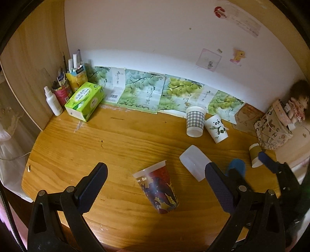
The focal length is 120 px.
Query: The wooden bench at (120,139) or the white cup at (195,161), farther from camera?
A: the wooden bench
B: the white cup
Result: A
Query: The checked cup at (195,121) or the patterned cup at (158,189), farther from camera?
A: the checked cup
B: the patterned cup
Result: A
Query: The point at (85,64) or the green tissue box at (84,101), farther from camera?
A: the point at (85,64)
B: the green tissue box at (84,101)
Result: A
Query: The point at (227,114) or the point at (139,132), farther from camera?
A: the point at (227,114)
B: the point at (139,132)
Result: A
